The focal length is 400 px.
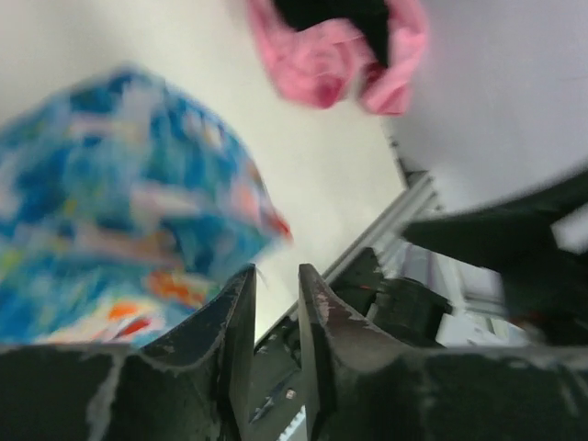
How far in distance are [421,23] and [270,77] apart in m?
0.26

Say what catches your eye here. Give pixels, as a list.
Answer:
- skirt (70,184)

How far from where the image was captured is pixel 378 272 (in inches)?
23.83

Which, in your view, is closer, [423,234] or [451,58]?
[423,234]

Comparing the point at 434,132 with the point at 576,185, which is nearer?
the point at 576,185

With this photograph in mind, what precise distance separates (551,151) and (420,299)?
0.32 m

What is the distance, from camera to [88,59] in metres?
0.34

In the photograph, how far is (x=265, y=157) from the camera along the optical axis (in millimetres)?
473

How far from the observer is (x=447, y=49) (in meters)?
0.58

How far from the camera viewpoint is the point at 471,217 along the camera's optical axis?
0.24 metres

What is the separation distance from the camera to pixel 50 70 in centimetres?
32.3

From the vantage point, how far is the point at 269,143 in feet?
1.56

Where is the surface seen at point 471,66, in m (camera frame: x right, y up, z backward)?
(0.253, 0.220, -0.571)

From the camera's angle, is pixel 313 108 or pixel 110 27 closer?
pixel 110 27

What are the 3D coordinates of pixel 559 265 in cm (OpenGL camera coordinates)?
(15.2, -2.6, -23.1)

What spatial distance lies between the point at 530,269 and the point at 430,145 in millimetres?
474

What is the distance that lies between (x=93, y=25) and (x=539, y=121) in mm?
565

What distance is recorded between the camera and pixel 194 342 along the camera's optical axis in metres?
0.08
